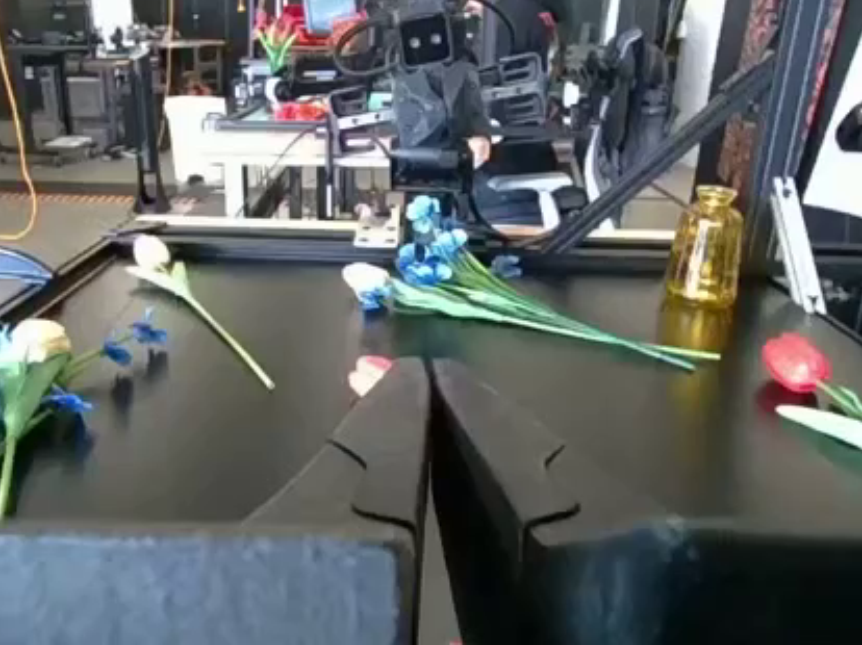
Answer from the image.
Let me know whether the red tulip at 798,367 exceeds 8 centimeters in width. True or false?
False
